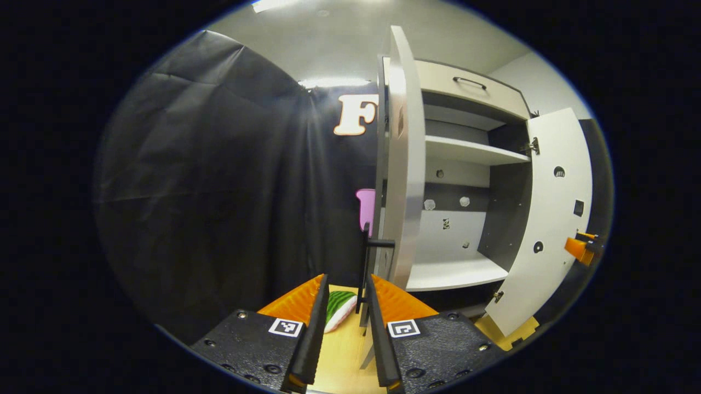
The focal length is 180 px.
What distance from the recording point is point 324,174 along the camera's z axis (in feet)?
2.804

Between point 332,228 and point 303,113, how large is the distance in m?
0.734

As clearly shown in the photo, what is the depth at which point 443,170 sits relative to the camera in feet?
1.759

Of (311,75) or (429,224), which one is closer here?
(429,224)

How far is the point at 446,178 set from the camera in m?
0.540

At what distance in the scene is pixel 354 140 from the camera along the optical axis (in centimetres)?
82.5

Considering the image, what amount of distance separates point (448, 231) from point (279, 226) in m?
0.745

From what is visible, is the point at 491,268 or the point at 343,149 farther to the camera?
the point at 343,149

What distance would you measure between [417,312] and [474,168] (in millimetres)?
648

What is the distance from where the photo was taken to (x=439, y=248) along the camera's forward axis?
22.84 inches

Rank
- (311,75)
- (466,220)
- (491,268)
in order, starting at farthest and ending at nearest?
(311,75)
(466,220)
(491,268)

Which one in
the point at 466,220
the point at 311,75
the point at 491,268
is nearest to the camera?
the point at 491,268

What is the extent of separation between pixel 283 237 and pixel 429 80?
0.885 metres

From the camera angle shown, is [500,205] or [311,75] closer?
[500,205]

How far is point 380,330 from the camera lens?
5.8cm

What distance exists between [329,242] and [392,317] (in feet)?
2.765

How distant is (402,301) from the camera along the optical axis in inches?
3.48

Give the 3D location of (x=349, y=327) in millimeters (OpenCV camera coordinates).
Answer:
(-2, 437, 394)

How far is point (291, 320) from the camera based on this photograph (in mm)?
68

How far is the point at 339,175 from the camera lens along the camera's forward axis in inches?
33.55

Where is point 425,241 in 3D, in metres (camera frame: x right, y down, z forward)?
(0.276, 0.174, 0.581)

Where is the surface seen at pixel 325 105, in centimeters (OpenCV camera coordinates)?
(-13.7, -59.7, 83.8)

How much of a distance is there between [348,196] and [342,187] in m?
0.060
